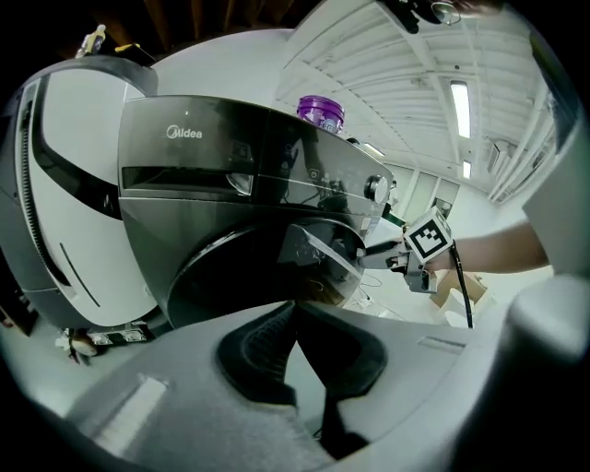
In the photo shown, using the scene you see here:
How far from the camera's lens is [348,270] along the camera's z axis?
31.4cm

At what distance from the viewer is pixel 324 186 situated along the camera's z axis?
22.8cm

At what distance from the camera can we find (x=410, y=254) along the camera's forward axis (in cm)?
21.4

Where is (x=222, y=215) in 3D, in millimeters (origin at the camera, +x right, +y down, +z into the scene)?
(-101, -29, 185)

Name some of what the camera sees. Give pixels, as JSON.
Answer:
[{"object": "door", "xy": [230, 267]}]

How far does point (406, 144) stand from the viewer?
2855mm

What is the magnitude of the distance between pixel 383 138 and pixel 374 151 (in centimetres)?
97.0

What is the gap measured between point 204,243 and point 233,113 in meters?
0.184

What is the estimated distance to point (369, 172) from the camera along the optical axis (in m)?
0.268

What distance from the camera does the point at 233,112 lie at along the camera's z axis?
0.127 meters

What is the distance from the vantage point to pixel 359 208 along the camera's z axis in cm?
30.3

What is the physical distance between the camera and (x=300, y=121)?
16.3 centimetres

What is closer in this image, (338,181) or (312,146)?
(312,146)

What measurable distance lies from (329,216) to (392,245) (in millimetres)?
169

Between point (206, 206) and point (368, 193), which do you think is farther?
point (368, 193)

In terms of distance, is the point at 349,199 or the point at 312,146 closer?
the point at 312,146

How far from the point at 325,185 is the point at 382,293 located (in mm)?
1844

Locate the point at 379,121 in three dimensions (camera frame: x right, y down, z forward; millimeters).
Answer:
(2040, -2726, 2440)
